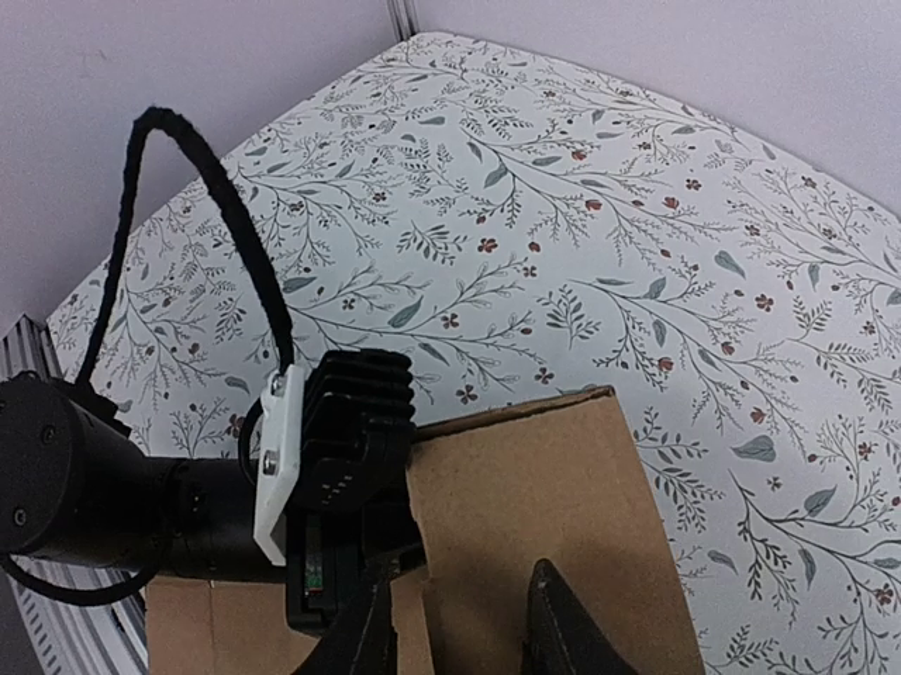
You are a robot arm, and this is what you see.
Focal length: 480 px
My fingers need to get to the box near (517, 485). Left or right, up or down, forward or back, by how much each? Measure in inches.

right: 0.6in; up: 0.3in; forward: 0.9in

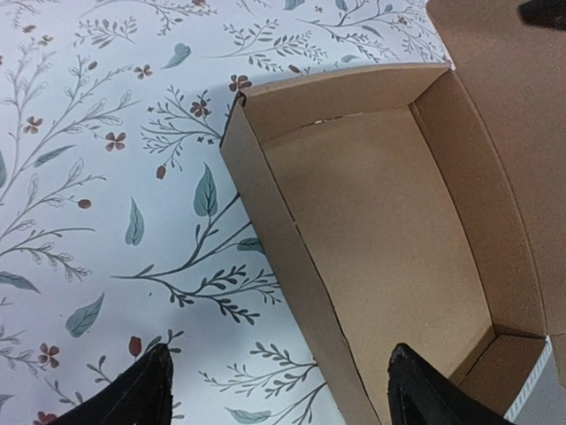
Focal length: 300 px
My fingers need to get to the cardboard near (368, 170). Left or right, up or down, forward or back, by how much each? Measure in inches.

right: 2.5in; up: 0.8in; forward: 5.8in

